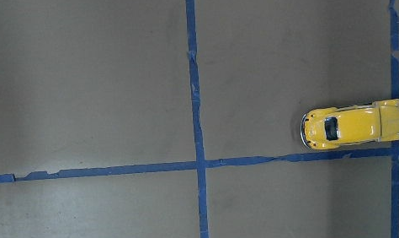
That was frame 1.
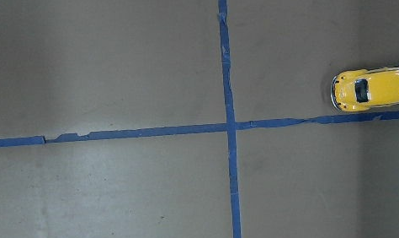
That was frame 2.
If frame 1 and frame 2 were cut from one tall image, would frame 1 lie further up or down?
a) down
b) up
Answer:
b)
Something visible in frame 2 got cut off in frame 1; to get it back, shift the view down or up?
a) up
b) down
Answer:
b)
